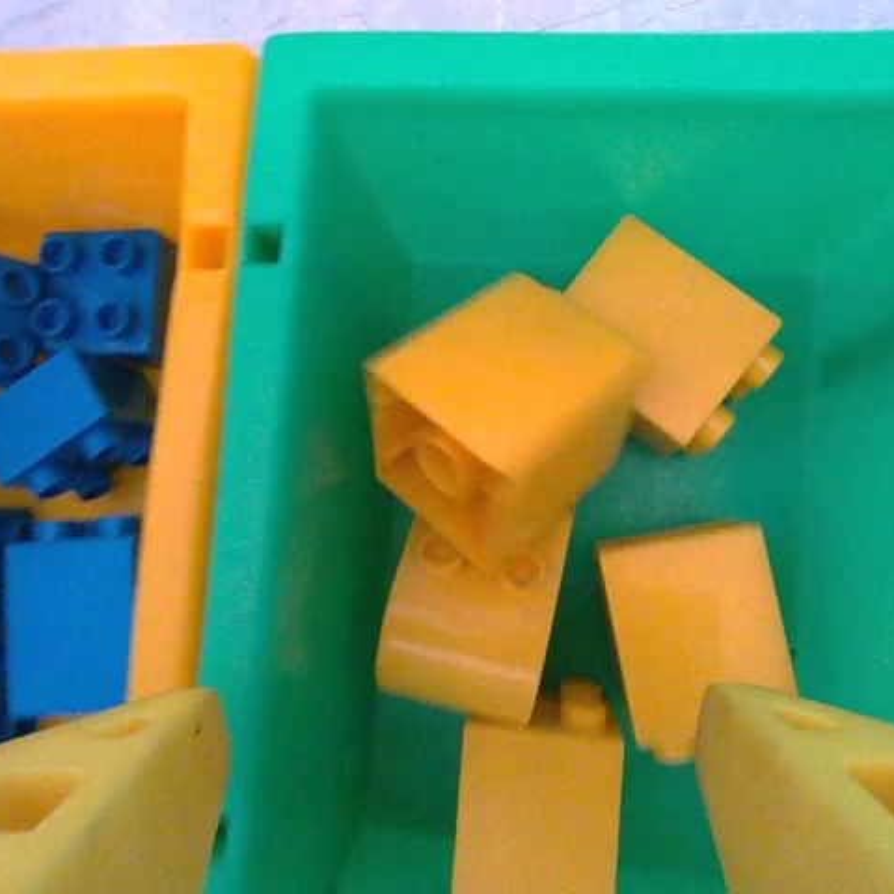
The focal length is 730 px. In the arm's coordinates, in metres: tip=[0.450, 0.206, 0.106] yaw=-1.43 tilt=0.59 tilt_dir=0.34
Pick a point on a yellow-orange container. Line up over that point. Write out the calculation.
Yellow-orange container: pixel (215, 280)
Where the gripper would land: (491, 664)
Offset right in the image: about -0.038 m
Offset up in the image: about 0.064 m
Image right, in the arm's axes = (cos(yaw), sin(yaw)) = (cos(-1.43), sin(-1.43)) = (0.140, -0.990)
Image up, in the arm's axes = (-sin(yaw), cos(yaw)) = (0.990, 0.140)
Move = offset right * image right + offset up * image up = -0.038 * (0.140, -0.990) + 0.064 * (0.990, 0.140) = (0.058, 0.047) m
Target = tip + move = (0.450, 0.206) + (0.058, 0.047) = (0.508, 0.253) m
Distance to move = sqrt(0.058^2 + 0.047^2) = 0.075 m
Lined up to begin with (within 0.02 m)? 0.075 >= 0.02, so no
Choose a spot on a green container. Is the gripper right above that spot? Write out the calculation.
Green container: pixel (308, 373)
Where the gripper would land: (491, 664)
Offset right in the image: about -0.026 m
Offset up in the image: about 0.050 m
Image right, in the arm's axes = (cos(yaw), sin(yaw)) = (cos(-1.43), sin(-1.43)) = (0.140, -0.990)
Image up, in the arm's axes = (-sin(yaw), cos(yaw)) = (0.990, 0.140)
Move = offset right * image right + offset up * image up = -0.026 * (0.140, -0.990) + 0.050 * (0.990, 0.140) = (0.046, 0.033) m
Target = tip + move = (0.450, 0.206) + (0.046, 0.033) = (0.496, 0.239) m
Distance to move = sqrt(0.046^2 + 0.033^2) = 0.057 m
Lined up (within 0.02 m)? 0.057 >= 0.02, so no
